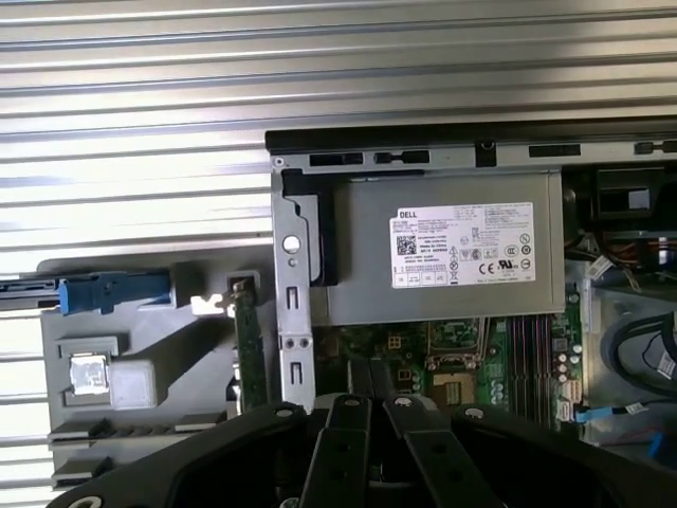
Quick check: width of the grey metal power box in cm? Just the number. 7.5
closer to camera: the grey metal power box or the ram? grey metal power box
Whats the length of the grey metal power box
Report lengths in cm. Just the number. 12.2
